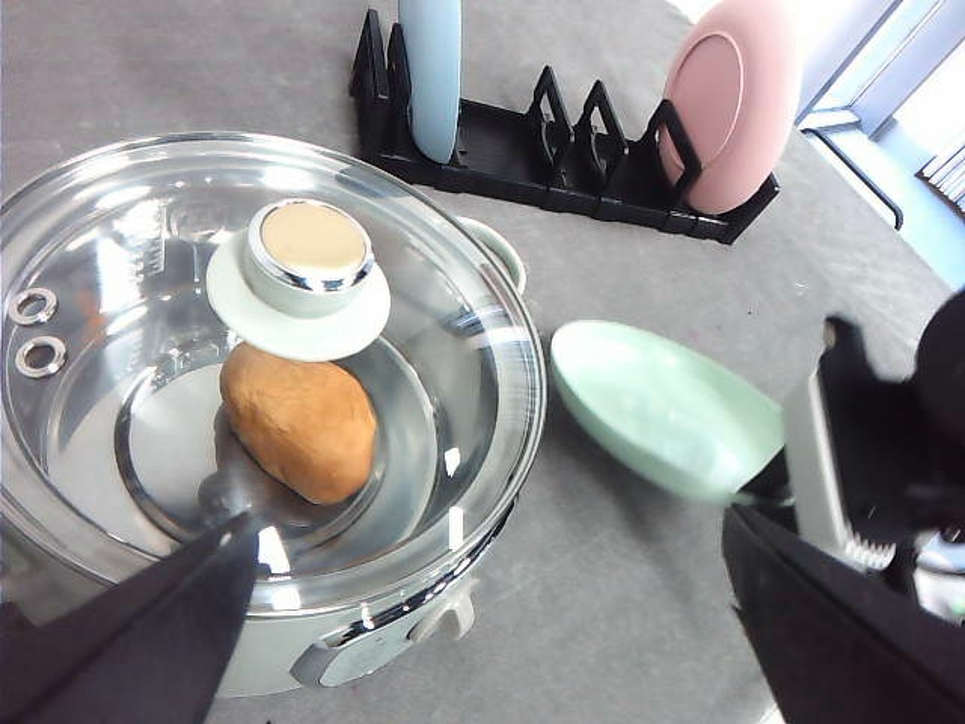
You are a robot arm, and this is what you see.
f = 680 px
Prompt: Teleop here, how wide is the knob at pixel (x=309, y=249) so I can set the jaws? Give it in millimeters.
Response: Somewhere near 62 millimeters.

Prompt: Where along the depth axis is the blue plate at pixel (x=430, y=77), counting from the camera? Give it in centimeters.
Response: 48.2 centimeters or so.

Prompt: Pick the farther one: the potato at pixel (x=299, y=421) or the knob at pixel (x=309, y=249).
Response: Farther: the potato

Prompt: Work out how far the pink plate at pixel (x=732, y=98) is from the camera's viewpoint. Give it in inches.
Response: Approximately 24.3 inches.

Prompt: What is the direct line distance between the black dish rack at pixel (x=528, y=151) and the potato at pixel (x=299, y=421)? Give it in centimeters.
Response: Best guess: 45.5 centimeters.

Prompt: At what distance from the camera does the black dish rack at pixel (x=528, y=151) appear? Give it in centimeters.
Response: About 69.0 centimeters.

